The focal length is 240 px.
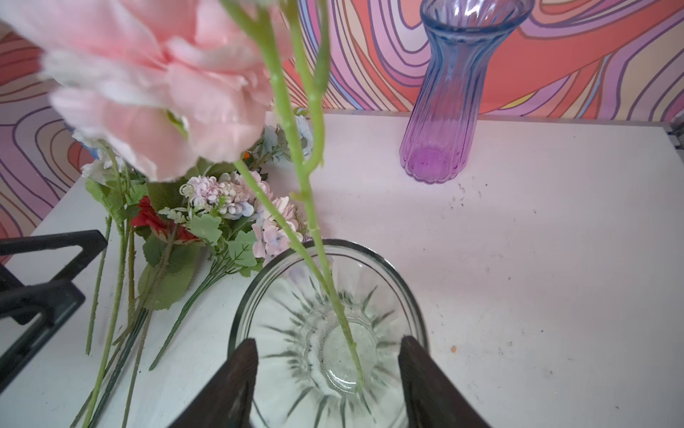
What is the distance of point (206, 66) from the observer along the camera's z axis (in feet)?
0.220

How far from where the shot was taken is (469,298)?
308mm

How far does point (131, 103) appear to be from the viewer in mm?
65

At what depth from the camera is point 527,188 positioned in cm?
37.0

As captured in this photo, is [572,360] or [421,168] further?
[421,168]

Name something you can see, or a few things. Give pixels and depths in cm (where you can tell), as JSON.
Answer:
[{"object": "green stem", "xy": [332, 297]}, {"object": "pink two-bloom flower", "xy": [155, 92], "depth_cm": 6.5}]

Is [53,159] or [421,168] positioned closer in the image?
[421,168]

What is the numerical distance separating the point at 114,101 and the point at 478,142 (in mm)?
498

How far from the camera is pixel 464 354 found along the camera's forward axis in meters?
0.280

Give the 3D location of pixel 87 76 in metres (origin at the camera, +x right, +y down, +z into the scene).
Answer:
(-0.060, -0.032, 0.060)

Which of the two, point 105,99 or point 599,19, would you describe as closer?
point 105,99

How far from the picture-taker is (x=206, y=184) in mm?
270

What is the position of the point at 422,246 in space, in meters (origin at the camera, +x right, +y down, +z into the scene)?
(0.138, 0.045, 0.351)

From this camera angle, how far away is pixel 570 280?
0.301 metres

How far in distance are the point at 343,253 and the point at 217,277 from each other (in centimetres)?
26.2

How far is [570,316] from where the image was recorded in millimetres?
283

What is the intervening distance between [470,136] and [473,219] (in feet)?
0.376

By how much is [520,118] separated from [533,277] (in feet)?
0.988
